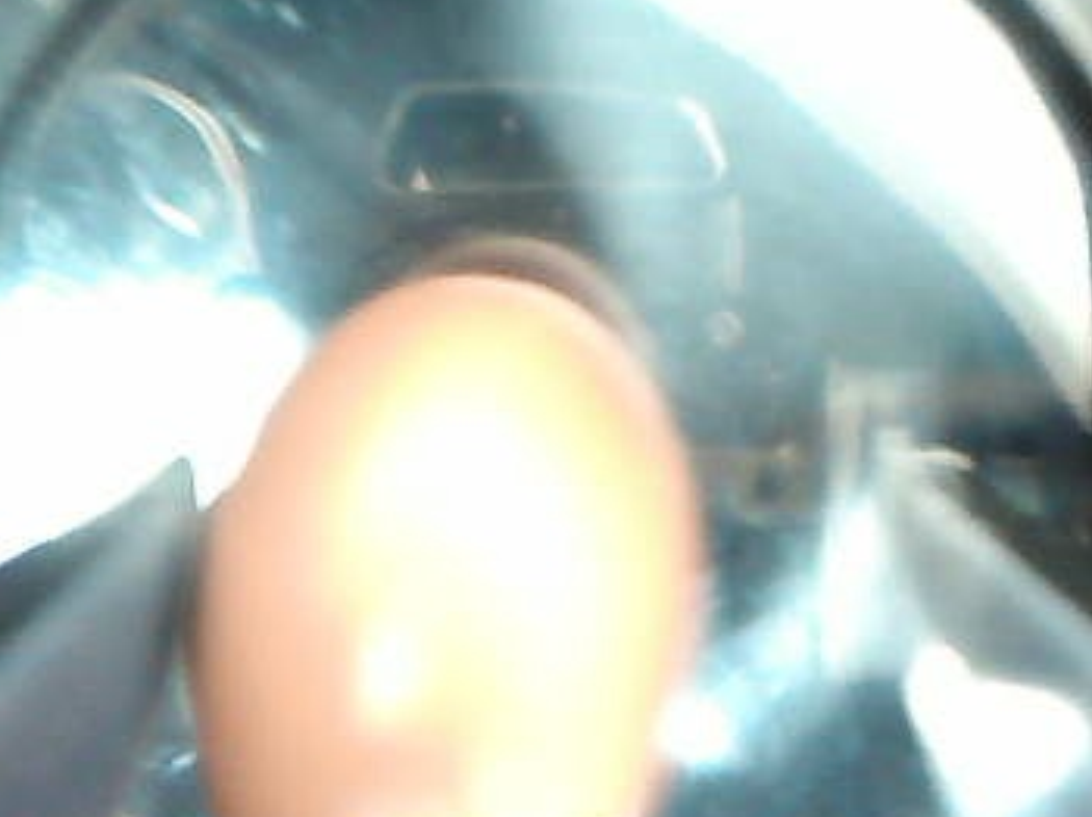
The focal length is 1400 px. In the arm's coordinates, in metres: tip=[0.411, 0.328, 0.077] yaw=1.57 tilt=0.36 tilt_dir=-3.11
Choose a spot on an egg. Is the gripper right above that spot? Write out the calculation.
Egg: pixel (447, 606)
Spot straight below the gripper: (569, 479)
Error right in the image ≈ -0.008 m
Error up in the image ≈ -0.002 m
Image right, in the arm's axes = (cos(yaw), sin(yaw)) = (cos(1.57), sin(1.57)) = (0.001, 1.000)
Image up, in the arm's axes = (-sin(yaw), cos(yaw)) = (-1.000, 0.001)
Move = error right * image right + error up * image up = -0.008 * (0.001, 1.000) + (-0.002) * (-1.000, 0.001) = (0.002, -0.008) m
Target = tip + move = (0.411, 0.328) + (0.002, -0.008) = (0.413, 0.320) m
Distance to move = sqrt(0.002^2 + (-0.008)^2) = 0.008 m
Lined up (within 0.02 m)? 0.008 < 0.02, so yes
